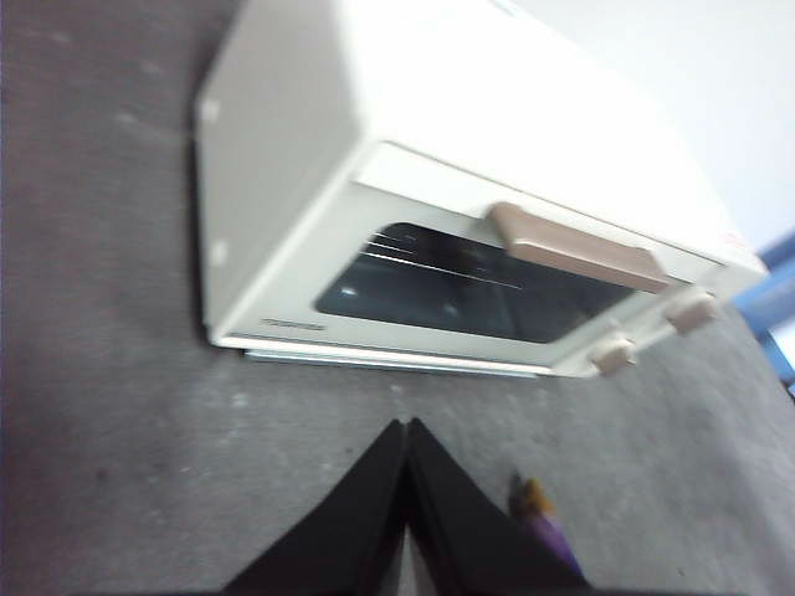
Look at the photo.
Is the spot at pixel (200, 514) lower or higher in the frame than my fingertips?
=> The spot at pixel (200, 514) is lower in the frame.
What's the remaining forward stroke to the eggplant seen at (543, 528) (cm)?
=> About 22.2 cm, forward only.
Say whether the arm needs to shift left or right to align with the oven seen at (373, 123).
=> Pretty sure it's left.
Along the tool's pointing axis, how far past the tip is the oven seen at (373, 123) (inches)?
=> About 5.0 in, forward only.
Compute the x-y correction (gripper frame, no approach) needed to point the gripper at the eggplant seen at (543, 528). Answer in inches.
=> Move 3.9 in right and 9.0 in down.
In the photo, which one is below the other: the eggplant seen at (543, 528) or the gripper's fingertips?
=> In the photo, the eggplant seen at (543, 528) is below the gripper's fingertips.
